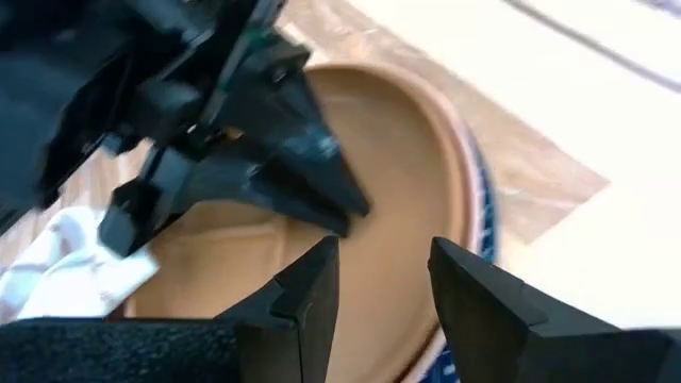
Prompt: Work out how far the point at x=128, y=261 is from the blue dark-rimmed dish at x=476, y=213. (in meters)
Response: 0.180

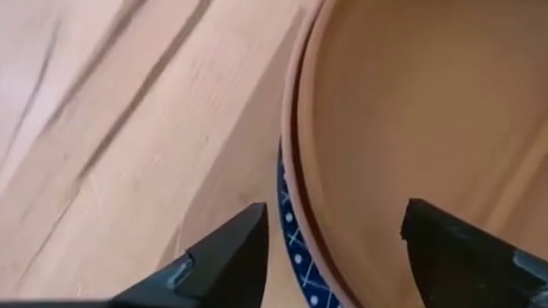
Prompt: Work out how far the point at x=368, y=18 is from the top brown plate at x=479, y=123. (in meters)
Response: 0.062

